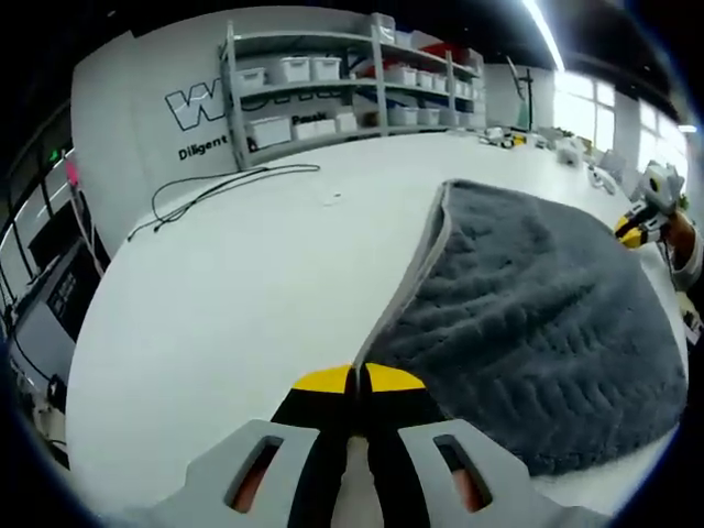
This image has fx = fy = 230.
Prompt: How far are the white table at (242, 297) and the grey fluffy towel at (529, 308) from each other, in mm? Digits only.
Response: 230

Prompt: distance between the point at (311, 298) and the point at (377, 252), in mm? Digits only.
Response: 81

Prompt: farther from camera: the point at (293, 358) or the white table at (242, 297)?
Response: white table at (242, 297)

Prompt: Please report the distance between the lens and the point at (311, 298). [mm] Digits only.
Response: 182

Prompt: Please tell me the depth of the grey fluffy towel at (529, 308) as seen from the camera. [mm] Digits only.
Response: 127

Prompt: The point at (198, 381) vs the point at (377, 252): is the first one nearer the camera? Return a boolean.
Response: True

Prompt: What is the direct line distance between the point at (550, 242) and the point at (216, 188), in mm? Digits only.
Response: 771

Prompt: whats closer to the camera the point at (386, 289) or the point at (216, 188)
Response: point at (386, 289)

